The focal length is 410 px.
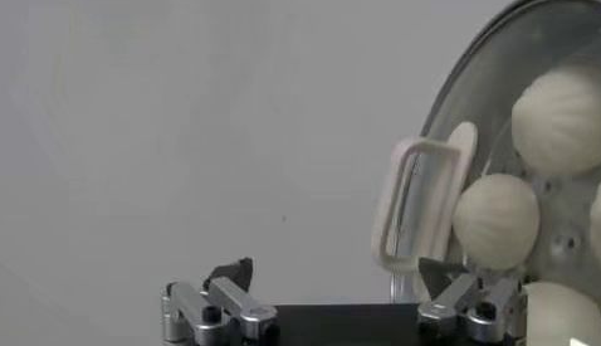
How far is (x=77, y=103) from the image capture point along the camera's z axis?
1.841 ft

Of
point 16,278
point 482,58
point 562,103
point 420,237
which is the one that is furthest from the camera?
point 16,278

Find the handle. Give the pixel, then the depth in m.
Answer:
(425, 205), 0.377 m

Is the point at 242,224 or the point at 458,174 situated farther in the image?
the point at 242,224

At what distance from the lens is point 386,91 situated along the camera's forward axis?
0.591 m

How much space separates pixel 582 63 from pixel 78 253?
604mm

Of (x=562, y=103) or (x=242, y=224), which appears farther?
(x=242, y=224)

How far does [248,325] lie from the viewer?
0.510 ft

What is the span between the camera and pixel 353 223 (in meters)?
0.593

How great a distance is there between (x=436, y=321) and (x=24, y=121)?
1.951ft

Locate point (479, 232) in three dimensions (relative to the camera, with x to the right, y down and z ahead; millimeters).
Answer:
(141, 46, 320)

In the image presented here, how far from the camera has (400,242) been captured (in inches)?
15.69

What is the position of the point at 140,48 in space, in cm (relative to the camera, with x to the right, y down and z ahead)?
(-21.7, -16.9, 56.4)

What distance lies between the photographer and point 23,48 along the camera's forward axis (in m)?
0.553

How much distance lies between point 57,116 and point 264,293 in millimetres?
370

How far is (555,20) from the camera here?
0.884ft

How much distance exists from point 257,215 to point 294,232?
2.28 inches

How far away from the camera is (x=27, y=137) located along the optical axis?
55.8 centimetres
